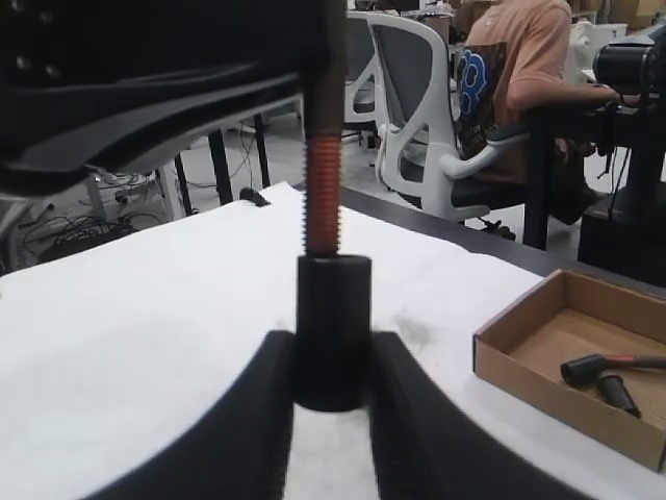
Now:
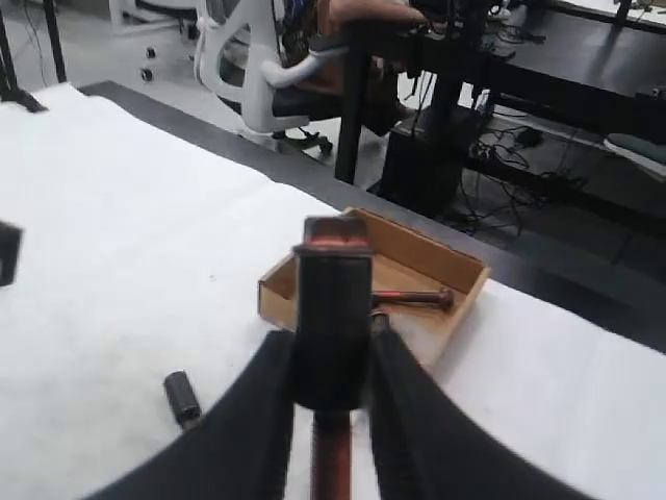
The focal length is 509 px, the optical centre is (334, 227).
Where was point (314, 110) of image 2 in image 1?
[494, 200]
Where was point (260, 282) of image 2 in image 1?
[475, 336]
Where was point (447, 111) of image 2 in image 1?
[649, 189]
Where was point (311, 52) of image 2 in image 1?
[489, 142]
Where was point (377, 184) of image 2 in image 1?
hidden
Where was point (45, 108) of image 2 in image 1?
[268, 203]
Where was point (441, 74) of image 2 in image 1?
[637, 149]
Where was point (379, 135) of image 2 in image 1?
[567, 224]
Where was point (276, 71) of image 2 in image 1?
[454, 164]
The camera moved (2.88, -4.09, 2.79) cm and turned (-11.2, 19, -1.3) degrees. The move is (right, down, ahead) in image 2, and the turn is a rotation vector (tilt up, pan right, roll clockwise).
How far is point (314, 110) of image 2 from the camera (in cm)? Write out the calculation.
Match in image 1: (494, 200)
Lens distortion: small
Corrected for the turn = (494, 200) rotated by (11.2, -19, 1.3) degrees = (323, 102)
Shift in x = 323 - 314 = 9 px, too small to triangulate
Depth by eye: about 171.4 cm
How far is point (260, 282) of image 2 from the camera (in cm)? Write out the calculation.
Match in image 1: (475, 336)
Lens distortion: small
Corrected for the turn = (475, 336) rotated by (11.2, -19, 1.3) degrees = (300, 233)
Shift in y = 233 - 282 = -49 px
Pixels from centre = 233 - 227 = 6 px
Depth = (focal length * move down - pixels from centre * move ahead) / shift = (509 * (-4.09) - 6 * 2.79) / (-49) = (-2081.81 - 16.74) / (-49) = -2098.55 / (-49) = 42.8 cm
